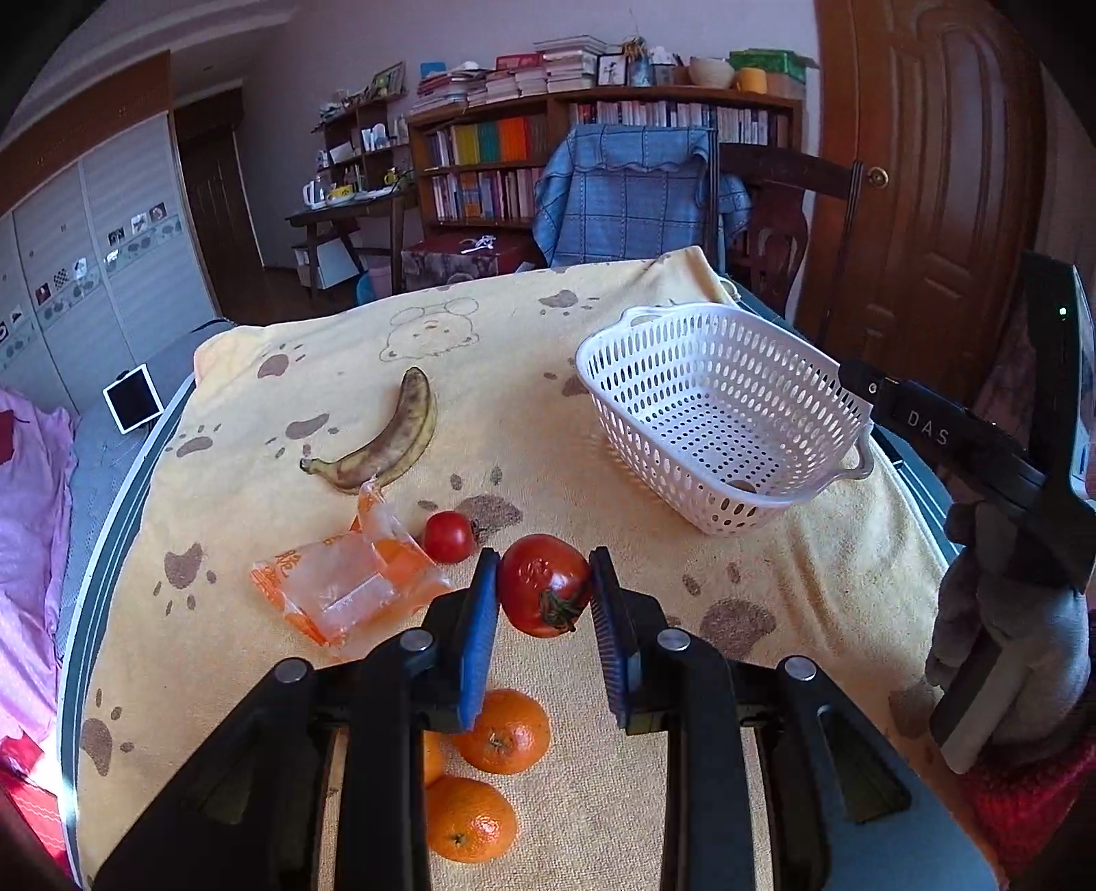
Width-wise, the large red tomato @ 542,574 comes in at 0.03 metres.
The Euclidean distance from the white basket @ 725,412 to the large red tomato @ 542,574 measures 0.25 metres.
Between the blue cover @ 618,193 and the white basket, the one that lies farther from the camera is the blue cover.
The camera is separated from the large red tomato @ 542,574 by 0.11 metres.
